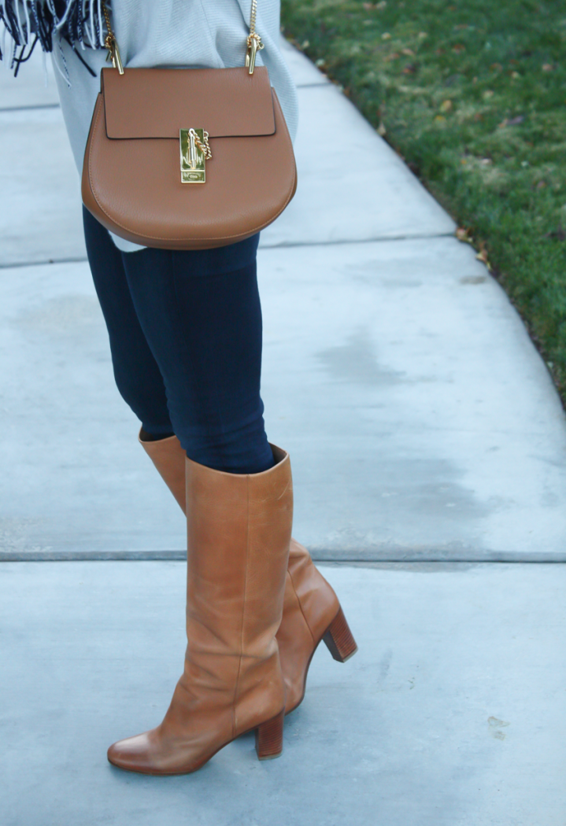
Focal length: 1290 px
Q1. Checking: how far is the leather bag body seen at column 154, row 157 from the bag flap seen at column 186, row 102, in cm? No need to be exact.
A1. Looks like 7 cm.

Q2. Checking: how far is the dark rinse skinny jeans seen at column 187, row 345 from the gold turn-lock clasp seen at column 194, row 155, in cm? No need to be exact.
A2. Looks like 22 cm.

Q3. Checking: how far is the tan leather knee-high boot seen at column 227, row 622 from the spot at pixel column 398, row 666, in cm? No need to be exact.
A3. Looks like 38 cm.

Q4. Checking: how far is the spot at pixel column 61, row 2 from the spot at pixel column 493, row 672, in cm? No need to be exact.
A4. Looks like 110 cm.

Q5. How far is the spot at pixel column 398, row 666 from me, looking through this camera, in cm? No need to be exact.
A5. Looks like 192 cm.

